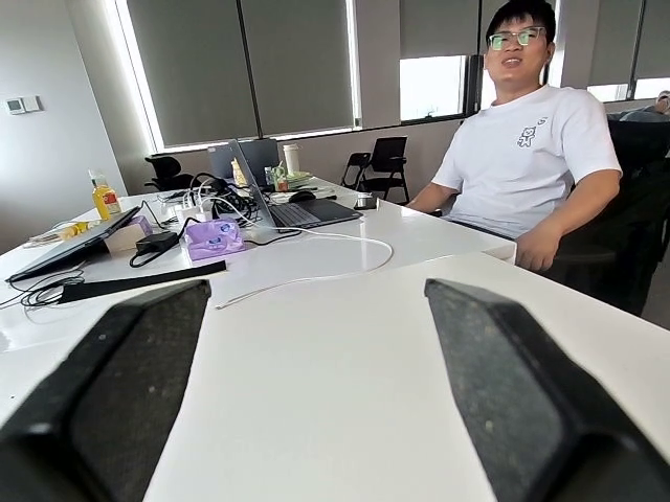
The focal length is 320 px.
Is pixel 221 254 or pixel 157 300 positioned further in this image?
pixel 221 254

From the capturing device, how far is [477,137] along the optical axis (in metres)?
0.950

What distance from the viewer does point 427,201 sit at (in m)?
1.063

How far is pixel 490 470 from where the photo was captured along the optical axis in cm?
6.7

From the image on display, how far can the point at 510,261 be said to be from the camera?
1.993ft

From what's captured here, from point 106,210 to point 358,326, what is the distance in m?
1.020

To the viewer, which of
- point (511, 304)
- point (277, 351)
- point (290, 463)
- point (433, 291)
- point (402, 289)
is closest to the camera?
point (511, 304)

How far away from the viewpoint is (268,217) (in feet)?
2.719

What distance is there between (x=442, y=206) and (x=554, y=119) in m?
0.366

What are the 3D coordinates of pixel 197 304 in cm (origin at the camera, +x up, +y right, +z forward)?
(-1.0, -3.8, 9.4)

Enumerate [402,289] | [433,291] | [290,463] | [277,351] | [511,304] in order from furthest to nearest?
[402,289]
[277,351]
[290,463]
[433,291]
[511,304]

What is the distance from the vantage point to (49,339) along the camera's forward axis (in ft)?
1.442

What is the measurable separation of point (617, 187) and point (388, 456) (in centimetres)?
90.4

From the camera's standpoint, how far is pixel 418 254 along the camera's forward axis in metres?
0.580

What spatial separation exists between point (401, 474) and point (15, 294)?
2.545 ft

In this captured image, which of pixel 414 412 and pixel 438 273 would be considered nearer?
pixel 414 412

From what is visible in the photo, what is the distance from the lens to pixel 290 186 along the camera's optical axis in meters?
1.449

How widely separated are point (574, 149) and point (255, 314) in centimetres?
89.6

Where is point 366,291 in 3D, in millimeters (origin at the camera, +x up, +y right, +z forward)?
(-32, 59, 467)

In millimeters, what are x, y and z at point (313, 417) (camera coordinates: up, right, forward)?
(-123, -11, 265)

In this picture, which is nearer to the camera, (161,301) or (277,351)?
(161,301)

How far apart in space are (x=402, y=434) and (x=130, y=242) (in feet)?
2.690

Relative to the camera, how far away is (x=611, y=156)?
770 mm
